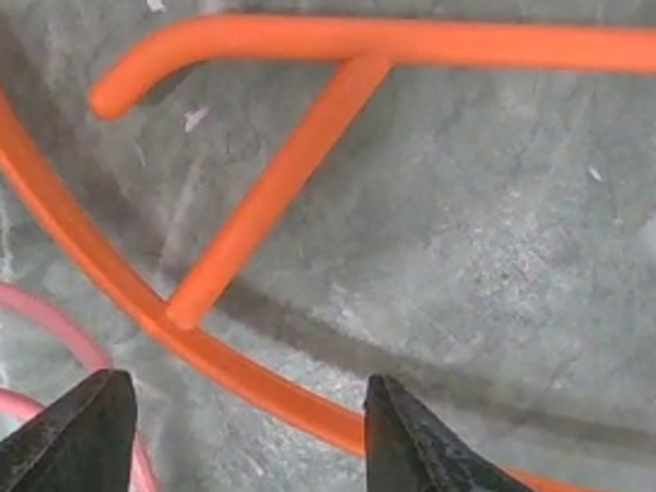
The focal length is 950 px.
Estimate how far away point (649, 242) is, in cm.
17.1
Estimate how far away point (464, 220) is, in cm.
17.0
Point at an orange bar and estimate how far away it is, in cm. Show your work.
Position in the image: (353, 83)
Opposite edges: (177, 322), (373, 56)
Apparent size = √((373 - 177)² + (322 - 56)²) = 330 px
Real size ≈ 5.5 cm
Distance from the camera = focal length × real size / apparent size = 950 × 5.5 / 330 = 15.8 cm
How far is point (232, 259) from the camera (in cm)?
16.0
